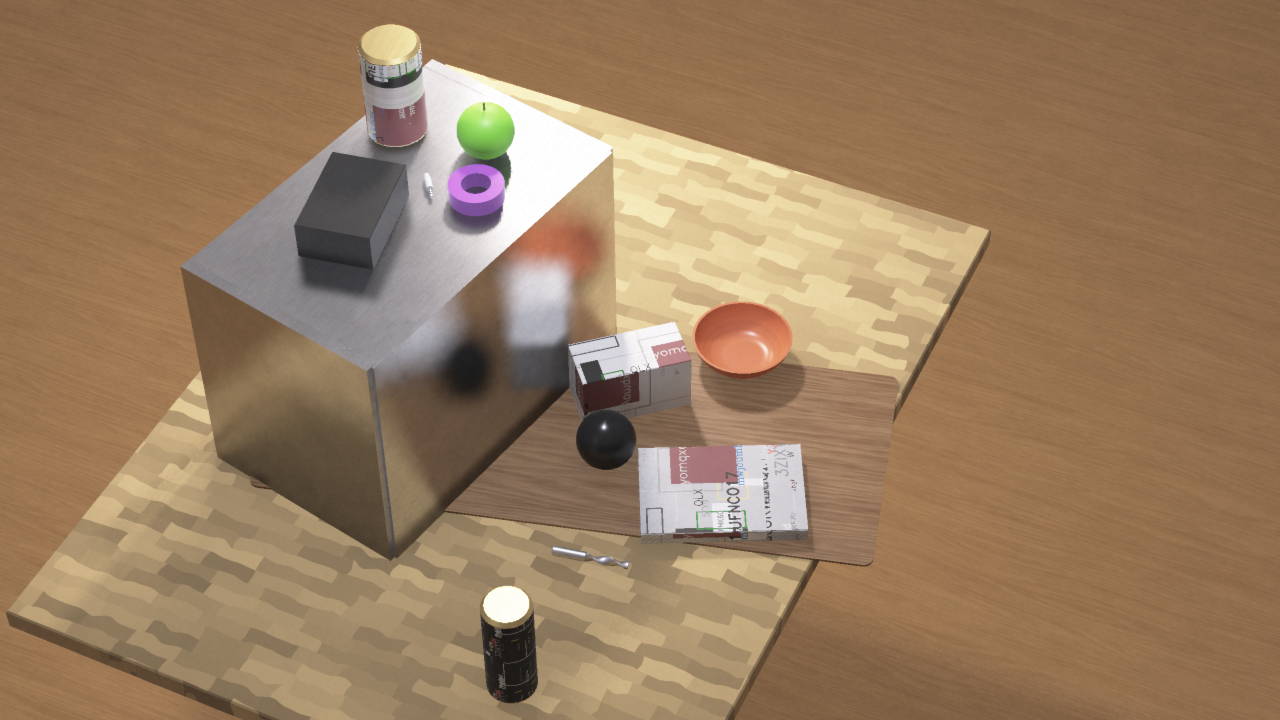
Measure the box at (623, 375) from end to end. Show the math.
Real span: about 13.6 cm
Edges: (570, 387), (690, 361)
Apparent span = sqrt((690 - 570)^2 + (387 - 361)^2) = 123 px
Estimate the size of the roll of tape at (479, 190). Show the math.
Real span: about 5.9 cm
Edges: (448, 190), (504, 190)
Apparent span = 504 - 448 = 56 px
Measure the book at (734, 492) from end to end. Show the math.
Real span: about 17.8 cm
Edges: (640, 495), (804, 491)
Apparent span = sqrt((804 - 640)^2 + (495 - 491)^2) = 164 px
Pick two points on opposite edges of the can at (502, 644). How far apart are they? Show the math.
Real span: about 5.2 cm
Edges: (483, 646), (535, 642)
Apparent span = sqrt((535 - 483)^2 + (646 - 642)^2) = 52 px
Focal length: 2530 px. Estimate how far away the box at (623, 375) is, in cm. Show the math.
Distance from the camera = focal length * real span / apparent span = 2530 * 13.6 / 123 = 279.7 cm
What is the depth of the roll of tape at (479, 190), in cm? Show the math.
Distance from the camera = focal length * real span / apparent span = 2530 * 5.9 / 56 = 266.6 cm
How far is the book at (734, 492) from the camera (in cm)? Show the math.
Distance from the camera = focal length * real span / apparent span = 2530 * 17.8 / 164 = 274.6 cm
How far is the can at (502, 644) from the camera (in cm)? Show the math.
Distance from the camera = focal length * real span / apparent span = 2530 * 5.2 / 52 = 253.0 cm
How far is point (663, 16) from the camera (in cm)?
459.2
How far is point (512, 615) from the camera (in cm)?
249.5
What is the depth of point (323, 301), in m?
2.566
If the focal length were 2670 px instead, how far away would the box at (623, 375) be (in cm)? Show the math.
Distance from the camera = focal length * real span / apparent span = 2670 * 13.6 / 123 = 295.2 cm
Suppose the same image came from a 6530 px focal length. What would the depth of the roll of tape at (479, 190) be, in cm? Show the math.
Distance from the camera = focal length * real span / apparent span = 6530 * 5.9 / 56 = 688.0 cm
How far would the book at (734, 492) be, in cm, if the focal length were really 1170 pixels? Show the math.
Distance from the camera = focal length * real span / apparent span = 1170 * 17.8 / 164 = 127.0 cm
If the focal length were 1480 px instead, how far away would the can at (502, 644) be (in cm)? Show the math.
Distance from the camera = focal length * real span / apparent span = 1480 * 5.2 / 52 = 148.0 cm
